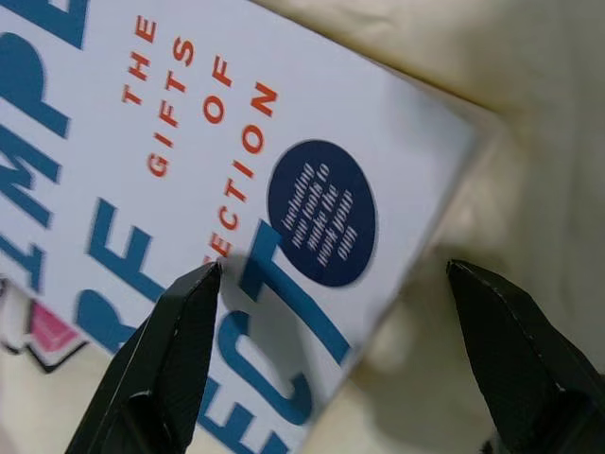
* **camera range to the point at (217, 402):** 4.9 in.
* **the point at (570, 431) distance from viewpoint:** 2.6 in.
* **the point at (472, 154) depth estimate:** 3.2 in.
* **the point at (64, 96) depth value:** 4.5 in.
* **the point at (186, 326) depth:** 3.2 in.
